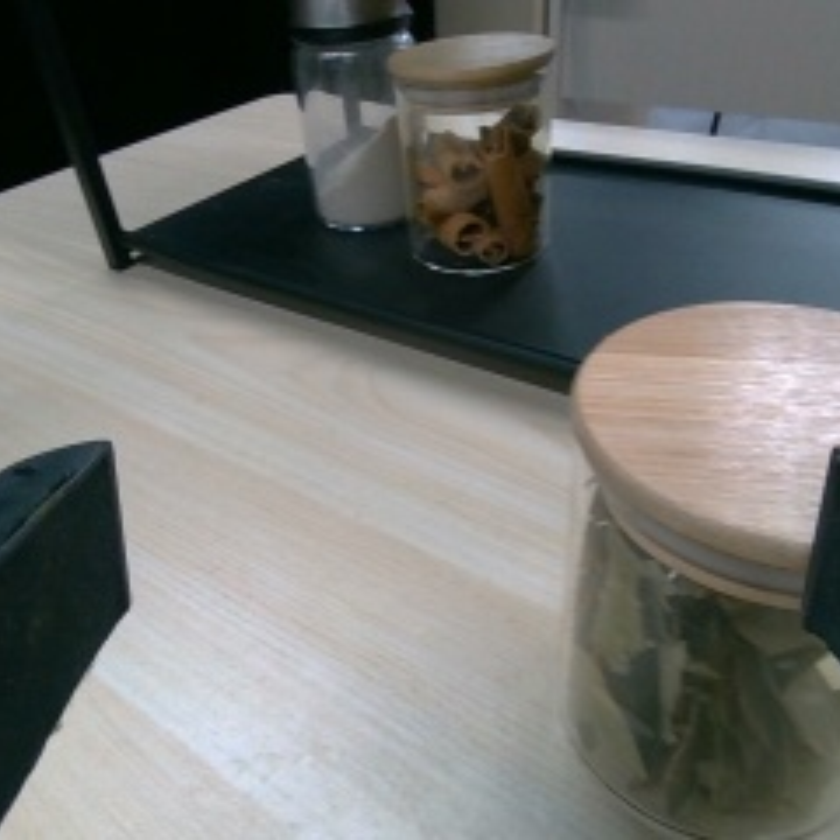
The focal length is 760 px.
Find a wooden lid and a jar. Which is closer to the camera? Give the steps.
Wooden lid: at (722, 390), depth ≈ 12.6 cm
Jar: at (470, 78), depth ≈ 27.8 cm
Comparison: 12.6 < 27.8
Closer: wooden lid
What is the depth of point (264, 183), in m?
0.44
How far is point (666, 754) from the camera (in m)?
0.14
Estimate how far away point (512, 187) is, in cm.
30.7
